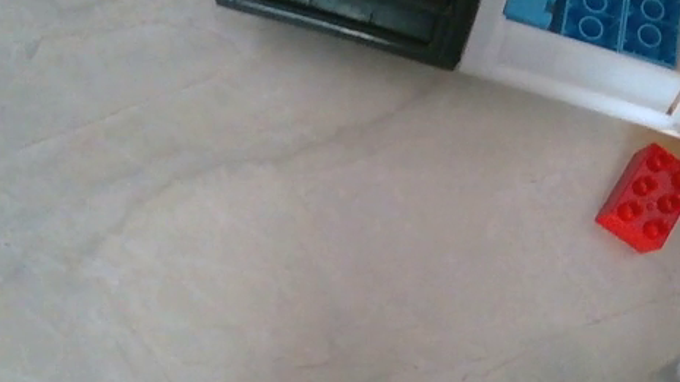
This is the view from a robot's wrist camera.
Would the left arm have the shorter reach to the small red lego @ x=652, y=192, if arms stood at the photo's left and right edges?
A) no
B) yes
A)
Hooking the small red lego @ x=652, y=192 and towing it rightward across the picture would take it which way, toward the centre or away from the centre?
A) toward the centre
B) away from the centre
B)
